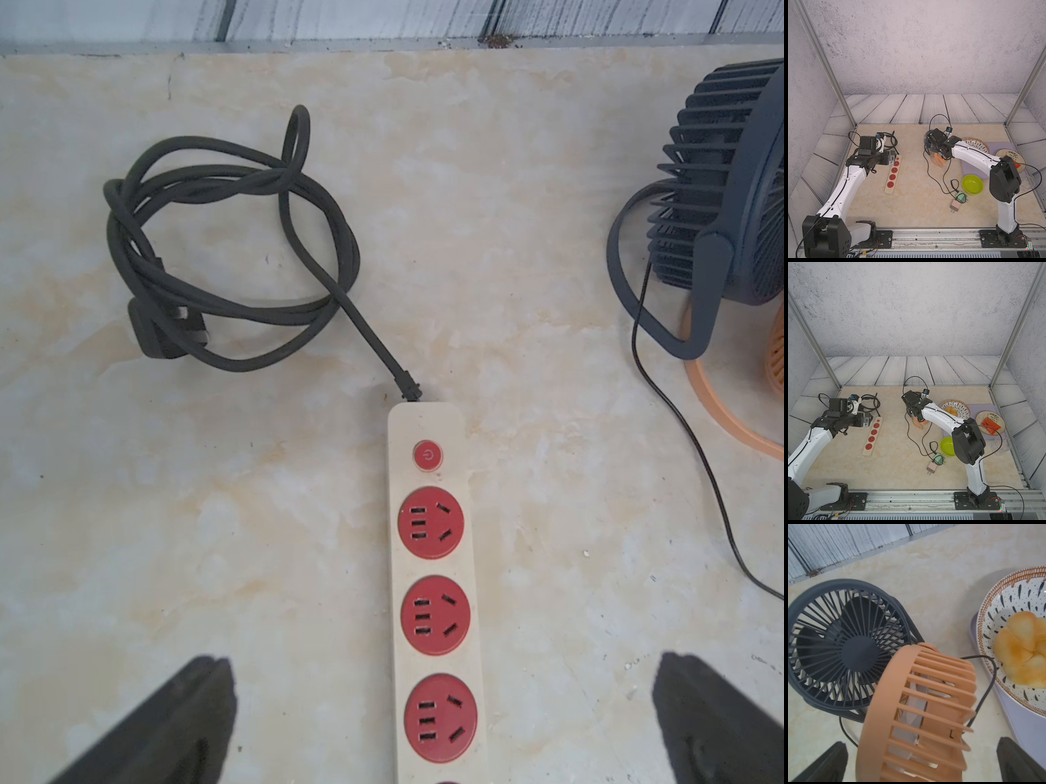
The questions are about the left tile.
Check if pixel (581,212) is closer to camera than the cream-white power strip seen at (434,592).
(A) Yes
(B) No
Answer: B
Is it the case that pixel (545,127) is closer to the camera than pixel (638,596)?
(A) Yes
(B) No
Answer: B
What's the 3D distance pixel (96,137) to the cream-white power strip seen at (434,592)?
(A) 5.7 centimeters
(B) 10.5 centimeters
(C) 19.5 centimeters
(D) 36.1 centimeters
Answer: D
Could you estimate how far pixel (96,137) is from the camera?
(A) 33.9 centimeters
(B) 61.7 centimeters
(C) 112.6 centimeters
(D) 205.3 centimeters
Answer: A
